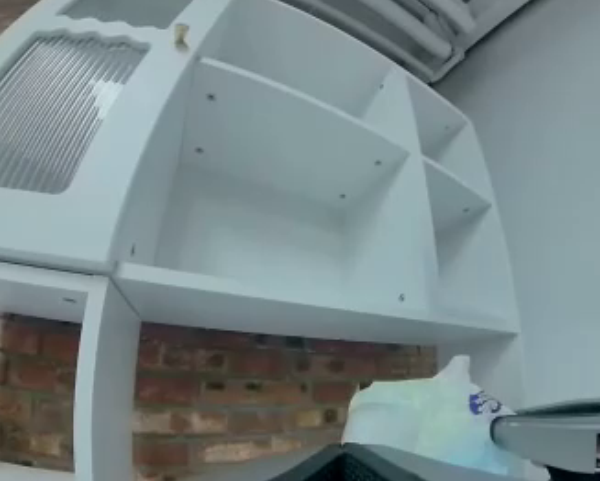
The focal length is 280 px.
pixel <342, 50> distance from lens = 61.6 cm.
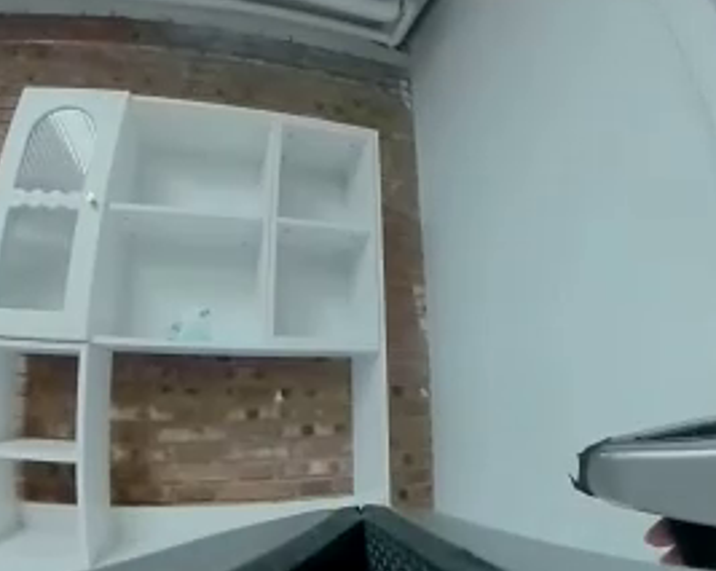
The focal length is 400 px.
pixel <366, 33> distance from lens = 145.3 cm.
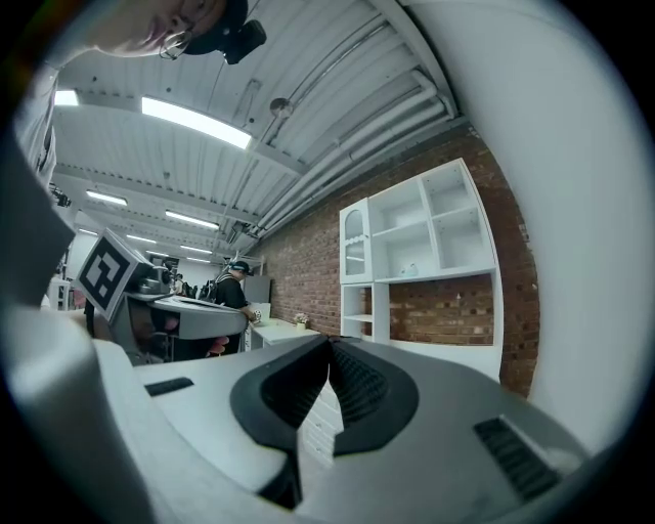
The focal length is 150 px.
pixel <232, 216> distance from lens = 288.1 cm.
